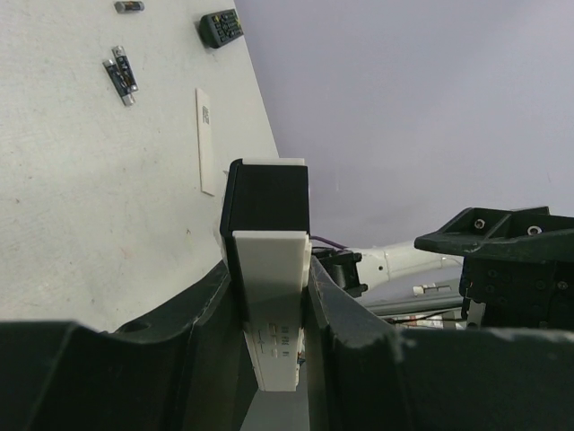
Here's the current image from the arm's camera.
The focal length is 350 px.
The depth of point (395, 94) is 71cm.
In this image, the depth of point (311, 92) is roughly 75cm.
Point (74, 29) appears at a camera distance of 30cm.
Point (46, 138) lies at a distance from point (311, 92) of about 58cm.
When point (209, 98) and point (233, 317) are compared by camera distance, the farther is point (209, 98).
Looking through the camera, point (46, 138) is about 26cm away.
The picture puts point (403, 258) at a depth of 52cm.
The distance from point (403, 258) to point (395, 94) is 37cm.
